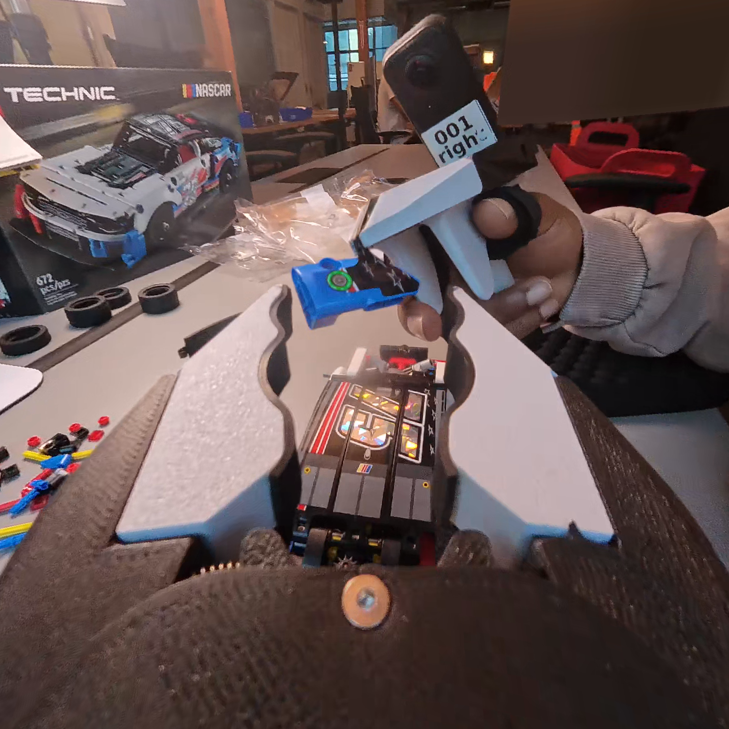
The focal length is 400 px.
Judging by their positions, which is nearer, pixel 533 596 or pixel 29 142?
pixel 533 596

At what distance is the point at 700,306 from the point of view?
0.268 meters

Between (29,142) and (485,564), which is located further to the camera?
(29,142)

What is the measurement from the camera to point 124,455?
0.248ft

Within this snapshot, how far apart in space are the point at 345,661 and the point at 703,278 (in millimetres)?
326

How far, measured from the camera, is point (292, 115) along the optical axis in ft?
11.248

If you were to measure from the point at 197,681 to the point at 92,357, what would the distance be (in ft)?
1.470

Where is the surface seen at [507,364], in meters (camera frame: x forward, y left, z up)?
(0.096, -0.034, 0.001)

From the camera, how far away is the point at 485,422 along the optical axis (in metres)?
0.082

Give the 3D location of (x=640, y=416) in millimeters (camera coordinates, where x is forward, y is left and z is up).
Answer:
(312, -212, -37)

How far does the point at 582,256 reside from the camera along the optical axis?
23.7 centimetres

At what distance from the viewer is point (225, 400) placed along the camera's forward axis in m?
0.087

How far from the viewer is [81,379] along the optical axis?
0.381 meters

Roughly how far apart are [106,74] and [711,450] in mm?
720

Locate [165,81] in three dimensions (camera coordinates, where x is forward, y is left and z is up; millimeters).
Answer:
(524, 277, 396)

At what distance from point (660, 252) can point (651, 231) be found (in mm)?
15

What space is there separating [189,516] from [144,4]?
0.724m

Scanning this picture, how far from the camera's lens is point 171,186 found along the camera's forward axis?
0.580m

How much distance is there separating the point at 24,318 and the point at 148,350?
20.8 centimetres

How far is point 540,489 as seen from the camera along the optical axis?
0.070 metres
